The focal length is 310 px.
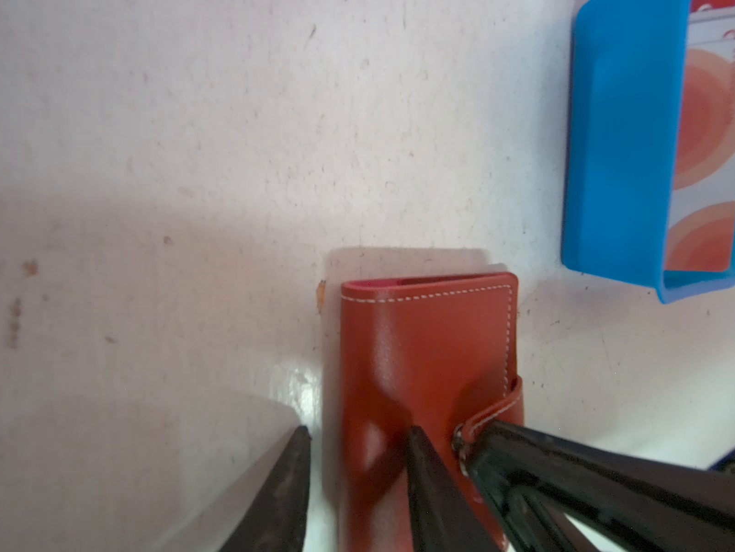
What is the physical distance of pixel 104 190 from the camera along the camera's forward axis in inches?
2.66

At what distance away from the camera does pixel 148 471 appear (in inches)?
3.06

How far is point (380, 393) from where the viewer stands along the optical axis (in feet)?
0.296

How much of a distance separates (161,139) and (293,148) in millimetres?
32

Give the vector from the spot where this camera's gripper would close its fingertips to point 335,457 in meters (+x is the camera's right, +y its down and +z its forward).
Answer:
(-0.007, 0.007, 0.009)

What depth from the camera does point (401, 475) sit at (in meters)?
0.098

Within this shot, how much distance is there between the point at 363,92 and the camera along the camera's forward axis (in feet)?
0.311

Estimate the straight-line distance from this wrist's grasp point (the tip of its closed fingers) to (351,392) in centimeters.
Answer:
1.8

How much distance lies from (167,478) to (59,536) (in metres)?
0.023

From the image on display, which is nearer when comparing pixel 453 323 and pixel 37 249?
pixel 37 249

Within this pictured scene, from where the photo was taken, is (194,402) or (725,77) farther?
(725,77)

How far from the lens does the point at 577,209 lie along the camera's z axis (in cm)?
14.4

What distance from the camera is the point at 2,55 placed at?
5.8cm

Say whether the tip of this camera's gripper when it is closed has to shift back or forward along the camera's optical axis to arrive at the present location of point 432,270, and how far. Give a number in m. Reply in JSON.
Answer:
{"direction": "forward", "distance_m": 0.020}

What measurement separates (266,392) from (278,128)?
0.070m

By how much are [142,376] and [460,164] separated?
11.7cm

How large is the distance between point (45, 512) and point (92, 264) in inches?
2.11

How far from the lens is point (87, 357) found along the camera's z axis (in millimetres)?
69

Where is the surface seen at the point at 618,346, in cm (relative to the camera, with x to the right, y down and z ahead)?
(15.1, 4.0, 19.1)

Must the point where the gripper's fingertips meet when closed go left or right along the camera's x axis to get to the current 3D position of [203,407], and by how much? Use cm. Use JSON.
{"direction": "left", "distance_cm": 4.1}

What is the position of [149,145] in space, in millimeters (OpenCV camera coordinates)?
(-52, -29, 71)

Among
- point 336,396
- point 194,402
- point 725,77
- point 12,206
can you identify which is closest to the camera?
point 12,206

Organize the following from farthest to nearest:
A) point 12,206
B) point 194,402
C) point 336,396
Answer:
1. point 336,396
2. point 194,402
3. point 12,206

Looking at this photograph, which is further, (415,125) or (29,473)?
(415,125)

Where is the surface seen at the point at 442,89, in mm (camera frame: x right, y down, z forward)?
(26, -62, 109)

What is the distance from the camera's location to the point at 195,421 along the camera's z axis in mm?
82

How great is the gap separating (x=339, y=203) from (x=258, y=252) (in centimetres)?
2.8
